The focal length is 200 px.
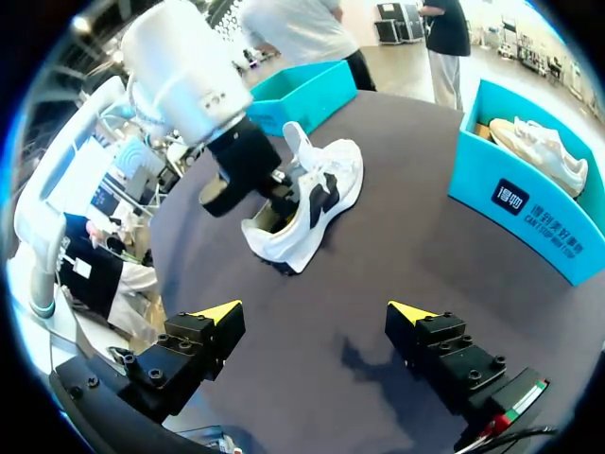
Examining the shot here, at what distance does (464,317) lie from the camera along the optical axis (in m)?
0.206

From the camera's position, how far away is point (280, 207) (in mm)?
284

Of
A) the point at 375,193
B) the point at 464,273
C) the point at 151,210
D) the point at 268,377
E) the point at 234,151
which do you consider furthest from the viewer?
the point at 151,210

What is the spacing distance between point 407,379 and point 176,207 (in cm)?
90.0

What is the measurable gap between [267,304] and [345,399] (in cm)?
21.0

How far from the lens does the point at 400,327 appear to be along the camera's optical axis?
0.090 metres

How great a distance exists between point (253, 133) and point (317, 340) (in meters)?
0.295

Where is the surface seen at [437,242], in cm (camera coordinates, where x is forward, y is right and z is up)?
(27.3, 19.2, -1.6)

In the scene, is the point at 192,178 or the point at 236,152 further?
the point at 192,178

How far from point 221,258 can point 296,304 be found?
226 millimetres

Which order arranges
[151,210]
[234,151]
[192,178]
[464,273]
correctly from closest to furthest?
1. [234,151]
2. [464,273]
3. [192,178]
4. [151,210]

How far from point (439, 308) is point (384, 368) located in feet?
0.375

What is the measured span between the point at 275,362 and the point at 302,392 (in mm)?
69

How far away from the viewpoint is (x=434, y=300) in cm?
23.8

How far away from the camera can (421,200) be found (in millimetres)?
315

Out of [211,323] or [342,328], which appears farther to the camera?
[342,328]

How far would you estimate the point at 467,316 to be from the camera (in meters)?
0.205

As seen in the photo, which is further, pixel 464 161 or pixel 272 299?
pixel 272 299

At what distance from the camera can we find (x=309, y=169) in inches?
11.63

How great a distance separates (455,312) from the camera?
216 millimetres

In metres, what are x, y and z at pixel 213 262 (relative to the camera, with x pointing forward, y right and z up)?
(0.431, -0.248, -0.072)

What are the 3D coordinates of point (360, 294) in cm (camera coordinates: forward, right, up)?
(28.4, 6.7, -9.3)

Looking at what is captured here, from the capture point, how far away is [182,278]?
17.77 inches
